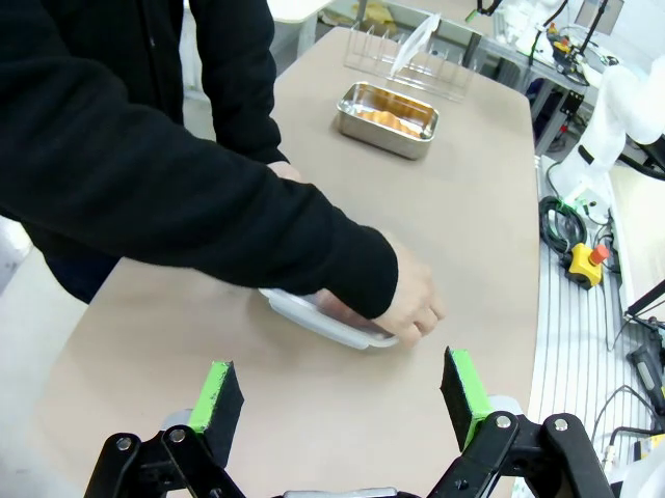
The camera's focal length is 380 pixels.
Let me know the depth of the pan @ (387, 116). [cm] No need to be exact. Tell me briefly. The pan @ (387, 116) appears at a camera distance of 68 centimetres.
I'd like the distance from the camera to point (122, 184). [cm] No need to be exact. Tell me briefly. From the viewpoint of this photo, point (122, 184) is 24 centimetres away.
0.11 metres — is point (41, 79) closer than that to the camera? no
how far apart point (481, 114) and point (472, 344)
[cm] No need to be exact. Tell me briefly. In the real scene, point (481, 114) and point (472, 344) are separated by 59 centimetres, point to point.
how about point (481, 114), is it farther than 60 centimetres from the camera yes
